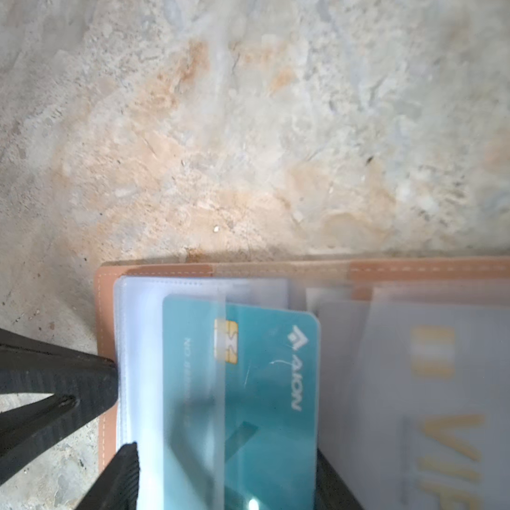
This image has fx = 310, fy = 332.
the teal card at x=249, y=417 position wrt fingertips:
Right 0.3in; up 0.7in; back 0.1in.
